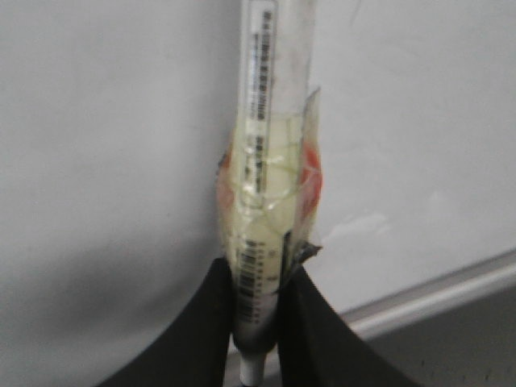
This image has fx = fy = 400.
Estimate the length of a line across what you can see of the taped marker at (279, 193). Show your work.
True size ~ 2.7 cm
Edge pixels: (217, 193), (320, 193)
Size in pixels = 320 - 217 = 103 px
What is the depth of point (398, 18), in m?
0.12
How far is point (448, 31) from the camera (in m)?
0.13
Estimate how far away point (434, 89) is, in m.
0.14
